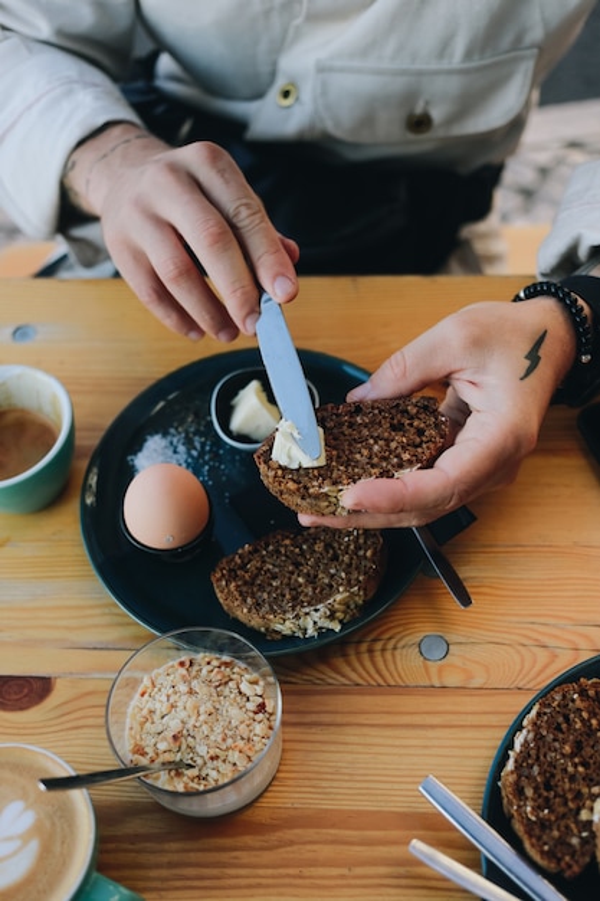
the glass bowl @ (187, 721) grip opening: 9.8 cm
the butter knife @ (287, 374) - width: 2.0 cm
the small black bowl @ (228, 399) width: 7.1 cm
